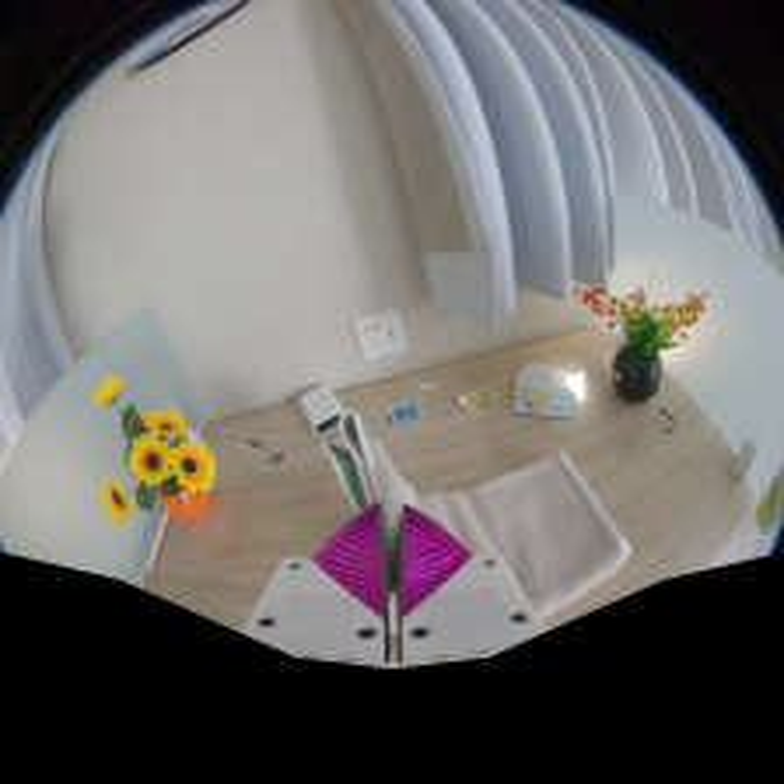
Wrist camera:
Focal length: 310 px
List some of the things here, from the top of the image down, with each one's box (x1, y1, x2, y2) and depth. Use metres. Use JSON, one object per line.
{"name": "white wall socket", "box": [354, 312, 406, 360], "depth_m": 0.576}
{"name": "black vase", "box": [612, 343, 662, 402], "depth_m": 0.377}
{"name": "white box", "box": [301, 385, 346, 434], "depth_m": 0.541}
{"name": "small sticker", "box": [458, 388, 500, 416], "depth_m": 0.512}
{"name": "small sticker", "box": [382, 402, 424, 427], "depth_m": 0.527}
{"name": "yellow sunflower", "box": [140, 410, 189, 438], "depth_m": 0.355}
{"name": "beige towel", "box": [340, 413, 630, 616], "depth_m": 0.296}
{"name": "yellow sunflower", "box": [130, 438, 172, 486], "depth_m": 0.290}
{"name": "yellow sunflower", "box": [172, 441, 217, 494], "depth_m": 0.330}
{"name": "small sticker", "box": [262, 448, 287, 472], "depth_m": 0.506}
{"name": "orange vase", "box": [158, 490, 210, 522], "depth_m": 0.382}

